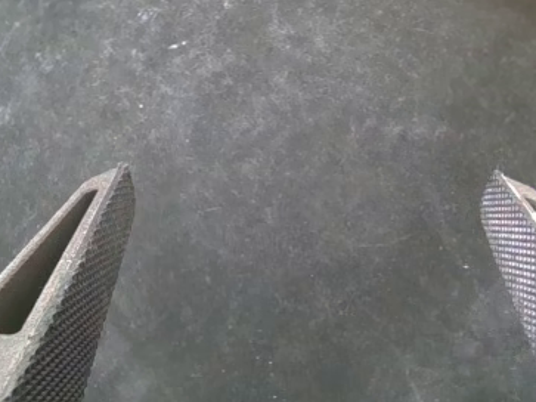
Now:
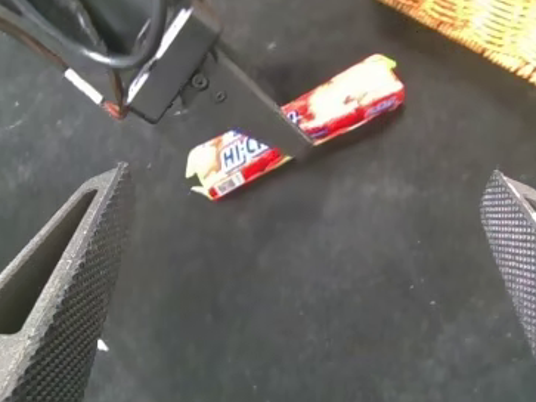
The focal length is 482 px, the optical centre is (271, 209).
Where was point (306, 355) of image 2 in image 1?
[317, 322]
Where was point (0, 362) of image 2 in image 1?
on the gripper
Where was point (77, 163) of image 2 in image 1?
[62, 102]
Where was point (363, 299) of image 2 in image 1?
[385, 260]
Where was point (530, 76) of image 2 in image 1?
out of view
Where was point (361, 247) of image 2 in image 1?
[383, 200]
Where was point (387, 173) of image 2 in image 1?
[416, 114]
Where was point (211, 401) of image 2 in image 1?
[210, 370]
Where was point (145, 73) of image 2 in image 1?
moved
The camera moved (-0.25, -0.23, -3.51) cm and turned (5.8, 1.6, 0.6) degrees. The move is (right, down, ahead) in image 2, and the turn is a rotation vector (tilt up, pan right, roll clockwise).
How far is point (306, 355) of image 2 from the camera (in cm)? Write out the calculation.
Match in image 1: (317, 322)
Lens distortion: small
With the camera's turn undone = (317, 322) rotated by (-5.8, -1.6, -0.6) degrees = (306, 374)
Parallax in y = 374 - 355 = 19 px
Pixels from centre = 374 - 209 = 165 px
Depth = (focal length * move down - pixels from centre * move ahead) / parallax = (482 * (-0.23) - 165 * (-3.51)) / 19 = (-110.86 - (-579.15)) / 19 = 468.29 / 19 = 24.6 cm
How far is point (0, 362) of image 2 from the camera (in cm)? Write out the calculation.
Match in image 1: it moves with the camera, so can't triangulate
Estimated depth ≈ 7.7 cm
